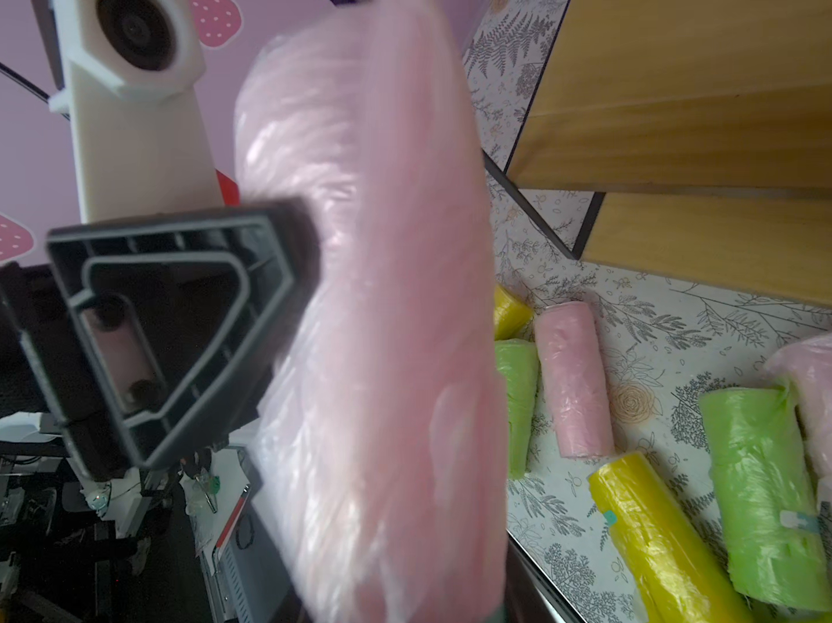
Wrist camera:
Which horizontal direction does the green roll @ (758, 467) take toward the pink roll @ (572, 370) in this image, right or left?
left
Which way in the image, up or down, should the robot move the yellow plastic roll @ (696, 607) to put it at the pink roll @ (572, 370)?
up
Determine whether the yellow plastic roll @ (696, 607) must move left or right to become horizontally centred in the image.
left
